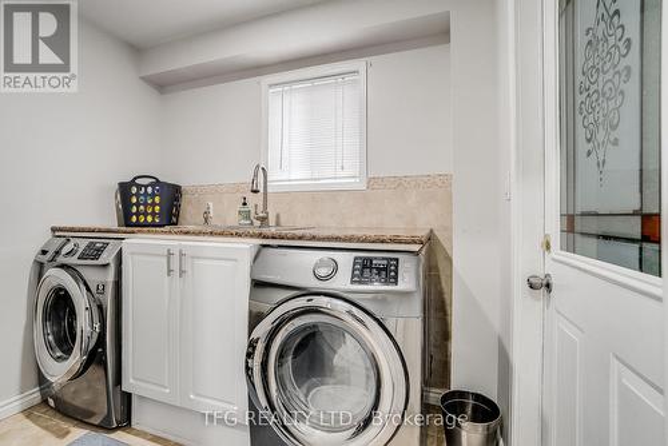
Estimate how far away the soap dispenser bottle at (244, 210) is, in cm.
231.6
